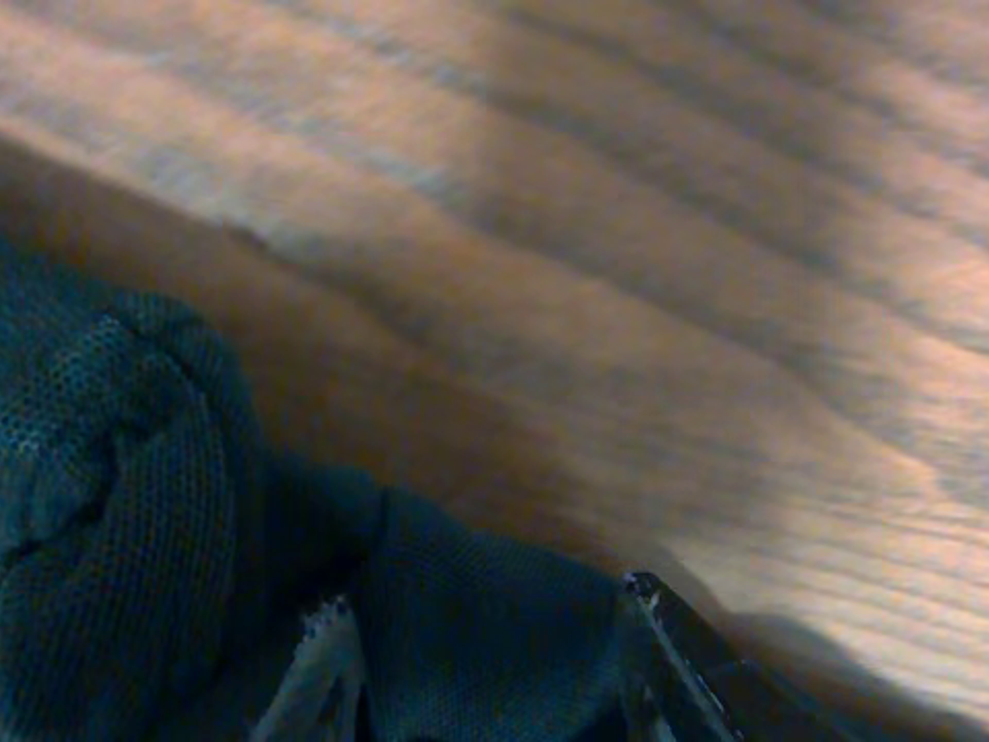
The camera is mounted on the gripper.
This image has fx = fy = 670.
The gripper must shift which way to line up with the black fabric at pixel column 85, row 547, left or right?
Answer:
Left.
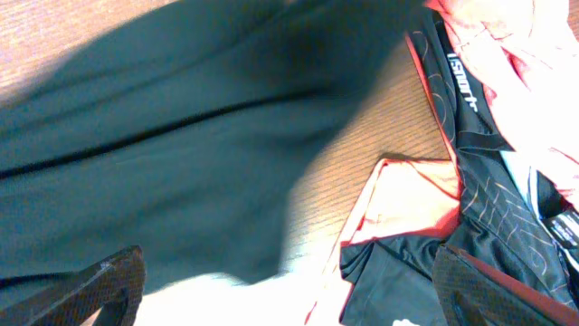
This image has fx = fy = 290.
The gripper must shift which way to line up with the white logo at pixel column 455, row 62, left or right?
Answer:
Right.
